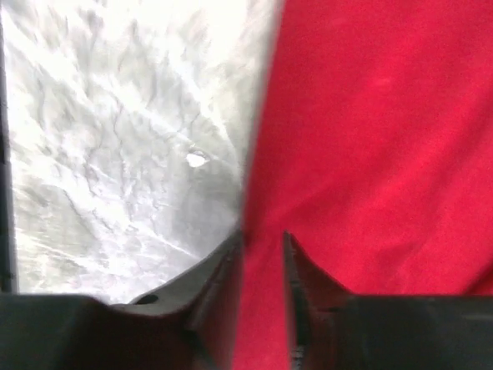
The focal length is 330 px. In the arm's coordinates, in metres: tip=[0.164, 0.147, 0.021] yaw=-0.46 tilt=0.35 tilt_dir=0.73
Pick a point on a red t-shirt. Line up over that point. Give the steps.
Red t-shirt: at (394, 159)
Where the gripper would land: (260, 227)
Gap right in the image ≈ 0.062 m
Gap up in the image ≈ 0.031 m
Image right, in the arm's axes = (cos(yaw), sin(yaw)) = (cos(-0.46), sin(-0.46)) = (0.896, -0.444)
Image up, in the arm's axes = (-sin(yaw), cos(yaw)) = (0.444, 0.896)
Move = gap right × image right + gap up × image up = 0.062 × (0.896, -0.444) + 0.031 × (0.444, 0.896) = (0.069, 0.000) m
Target = tip + move = (0.164, 0.147) + (0.069, 0.000) = (0.233, 0.147) m
Length of the move = √(0.069² + 0.000²) = 0.069 m
Lined up before the move (within 0.02 m)? 0.069 ≥ 0.02, so no
